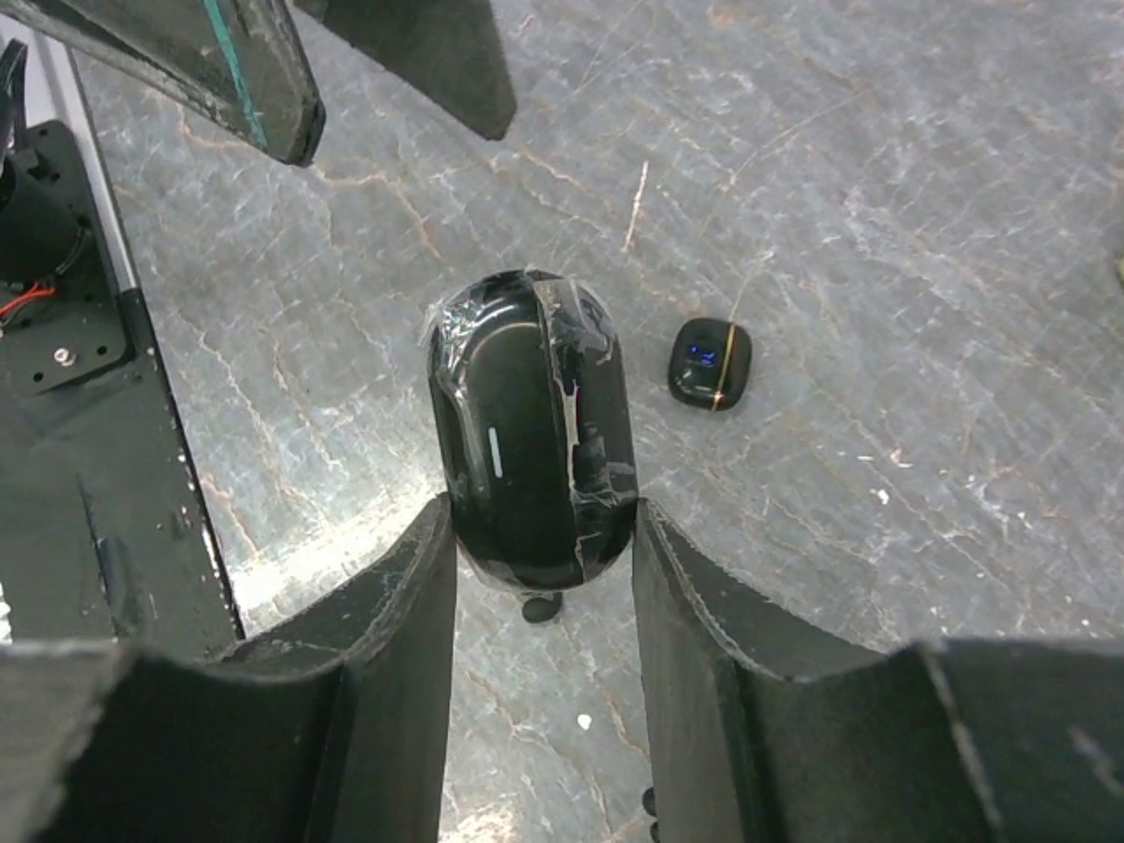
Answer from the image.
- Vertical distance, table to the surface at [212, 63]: 29 centimeters
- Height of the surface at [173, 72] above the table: 29 centimeters
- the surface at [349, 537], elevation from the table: 0 centimeters
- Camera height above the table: 38 centimeters
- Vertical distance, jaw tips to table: 23 centimeters
